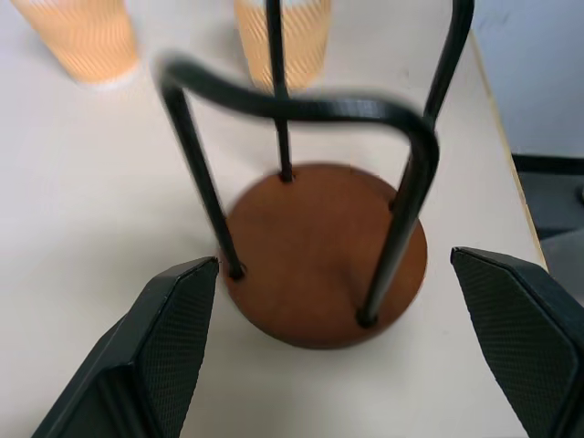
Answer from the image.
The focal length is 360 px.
the point at <280, 274> z distance from camera: 17.8 cm
closest to lens, the point at <514, 245> or the point at <545, 358>: the point at <545, 358>
the point at <226, 298> depth value: 17.9 cm
further back: the point at <213, 196> or the point at <380, 119>: the point at <213, 196>
the point at <286, 132> depth (from camera): 18.6 cm
Distance (the point at <545, 358>, the point at <280, 274>): 12.4 cm
